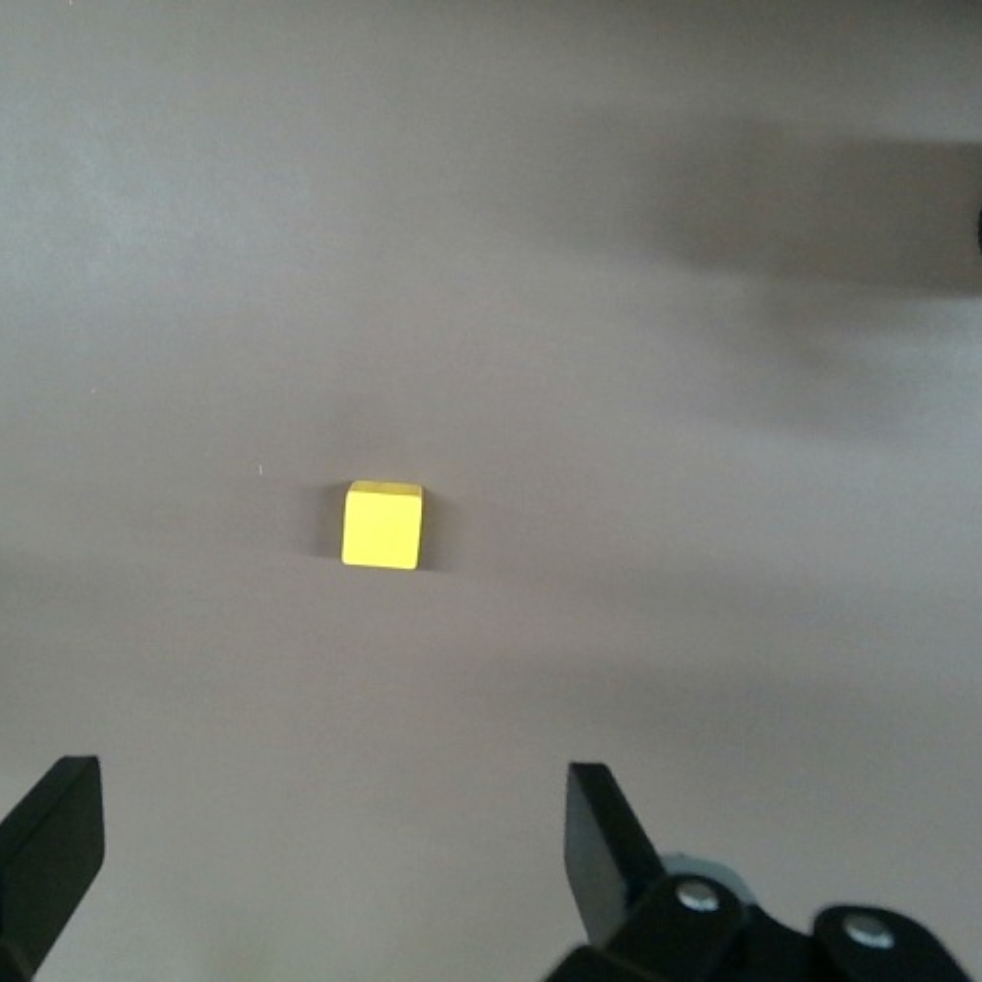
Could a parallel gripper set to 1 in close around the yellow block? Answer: Nope
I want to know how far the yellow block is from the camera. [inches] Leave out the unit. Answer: 20.3
